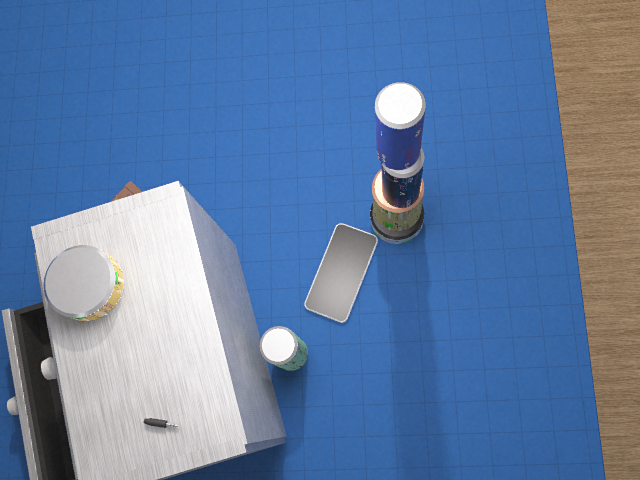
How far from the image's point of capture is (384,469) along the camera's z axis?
1030mm

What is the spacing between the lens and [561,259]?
108.0cm

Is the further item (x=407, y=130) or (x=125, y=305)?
(x=125, y=305)

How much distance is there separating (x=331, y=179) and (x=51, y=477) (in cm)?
62.0

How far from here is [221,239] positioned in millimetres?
1014

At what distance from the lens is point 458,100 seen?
1.162m

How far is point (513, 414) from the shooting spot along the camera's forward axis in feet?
3.383

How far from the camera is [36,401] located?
1031 millimetres

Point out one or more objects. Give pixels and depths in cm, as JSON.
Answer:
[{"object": "can", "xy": [399, 125], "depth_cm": 72.1}]

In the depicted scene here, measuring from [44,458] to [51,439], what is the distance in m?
0.041

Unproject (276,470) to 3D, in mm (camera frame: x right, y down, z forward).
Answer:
(-65, 346, 1044)

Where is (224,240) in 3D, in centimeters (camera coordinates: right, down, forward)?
(-14.3, 0.1, 103.9)

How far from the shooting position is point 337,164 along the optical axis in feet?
3.788

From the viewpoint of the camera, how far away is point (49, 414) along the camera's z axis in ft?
3.472

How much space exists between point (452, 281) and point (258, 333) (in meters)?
0.315

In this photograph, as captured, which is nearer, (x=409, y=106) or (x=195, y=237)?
(x=409, y=106)

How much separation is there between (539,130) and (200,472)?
762 millimetres
